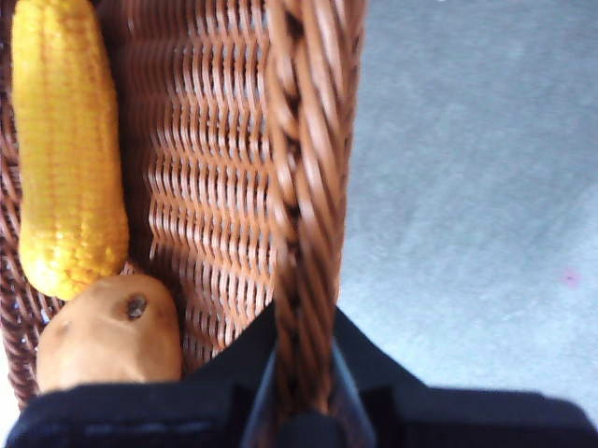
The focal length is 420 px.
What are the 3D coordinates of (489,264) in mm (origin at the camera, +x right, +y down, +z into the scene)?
(121, 28, 279)

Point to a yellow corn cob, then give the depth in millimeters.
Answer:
(65, 159), 176 millimeters

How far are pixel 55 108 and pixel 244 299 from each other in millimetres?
109

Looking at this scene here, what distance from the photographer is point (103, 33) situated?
19.6 centimetres

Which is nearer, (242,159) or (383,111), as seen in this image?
(242,159)

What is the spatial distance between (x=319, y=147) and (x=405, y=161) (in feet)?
0.68

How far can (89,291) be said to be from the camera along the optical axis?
0.17 m

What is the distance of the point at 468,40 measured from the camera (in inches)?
10.24

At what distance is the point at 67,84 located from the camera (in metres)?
0.17

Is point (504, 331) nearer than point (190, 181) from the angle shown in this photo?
No

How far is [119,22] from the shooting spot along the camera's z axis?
188mm

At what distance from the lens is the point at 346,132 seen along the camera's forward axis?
8.9cm

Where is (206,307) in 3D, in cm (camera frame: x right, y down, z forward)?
(-4.3, 3.7, 18.1)

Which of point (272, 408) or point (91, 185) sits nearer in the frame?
point (272, 408)

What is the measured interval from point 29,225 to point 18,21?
0.274 ft

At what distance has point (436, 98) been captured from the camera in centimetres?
27.1

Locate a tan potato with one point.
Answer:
[107, 330]

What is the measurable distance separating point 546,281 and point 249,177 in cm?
21.4

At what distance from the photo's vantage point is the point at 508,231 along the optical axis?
0.27 metres
